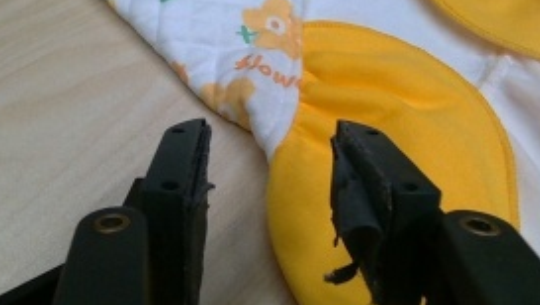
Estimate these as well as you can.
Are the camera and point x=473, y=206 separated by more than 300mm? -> No.
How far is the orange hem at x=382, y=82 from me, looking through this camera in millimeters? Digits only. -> 159
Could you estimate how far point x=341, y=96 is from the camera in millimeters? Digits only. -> 152
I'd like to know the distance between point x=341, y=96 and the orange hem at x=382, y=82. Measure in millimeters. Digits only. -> 18
